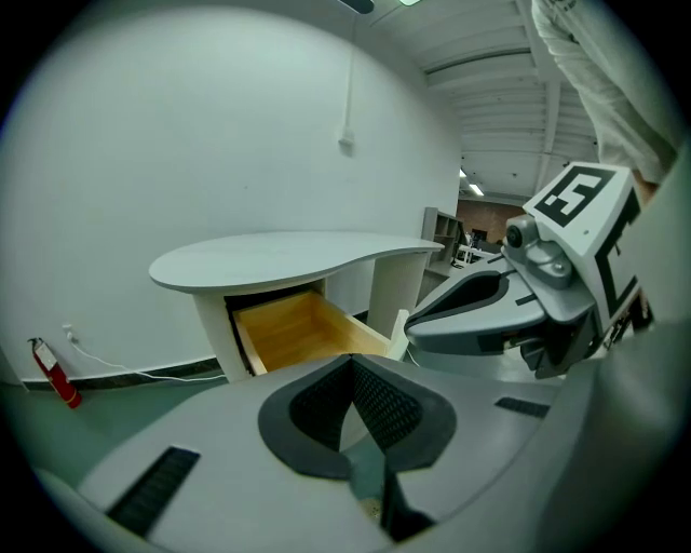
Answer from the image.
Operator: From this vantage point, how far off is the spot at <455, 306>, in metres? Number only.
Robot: 0.126
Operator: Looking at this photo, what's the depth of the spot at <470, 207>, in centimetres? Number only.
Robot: 457.7
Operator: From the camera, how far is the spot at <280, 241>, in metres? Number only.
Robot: 0.500
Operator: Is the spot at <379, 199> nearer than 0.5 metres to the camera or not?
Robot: nope
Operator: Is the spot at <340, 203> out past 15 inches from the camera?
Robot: yep
